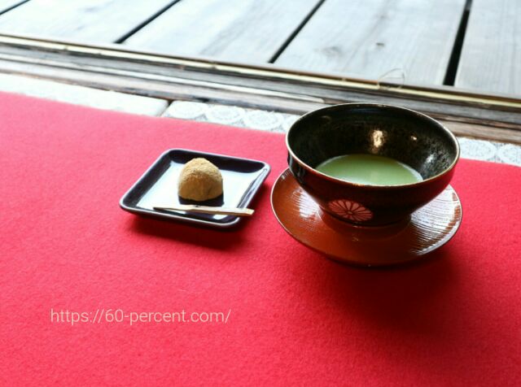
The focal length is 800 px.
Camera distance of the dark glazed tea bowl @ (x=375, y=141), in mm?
618 mm
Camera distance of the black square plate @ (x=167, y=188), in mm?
644 mm
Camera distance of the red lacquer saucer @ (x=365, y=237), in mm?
565 mm
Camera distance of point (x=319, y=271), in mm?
571 mm
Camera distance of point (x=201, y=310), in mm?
540 mm
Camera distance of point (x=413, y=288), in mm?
555 mm
